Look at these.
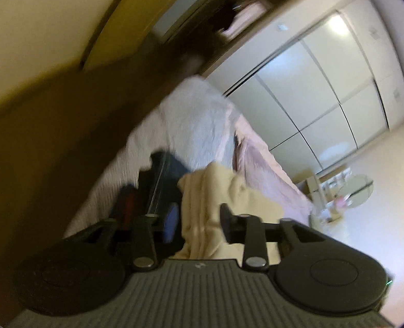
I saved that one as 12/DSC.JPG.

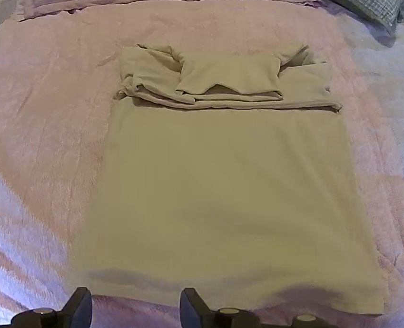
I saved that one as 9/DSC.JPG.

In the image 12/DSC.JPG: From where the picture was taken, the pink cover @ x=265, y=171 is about 0.77 m away.
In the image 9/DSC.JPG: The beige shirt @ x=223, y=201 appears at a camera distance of 0.44 m.
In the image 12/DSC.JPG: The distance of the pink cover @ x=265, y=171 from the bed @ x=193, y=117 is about 0.37 m.
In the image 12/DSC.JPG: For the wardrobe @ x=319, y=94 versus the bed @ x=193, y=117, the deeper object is the wardrobe.
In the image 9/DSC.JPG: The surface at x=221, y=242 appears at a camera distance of 0.40 m.
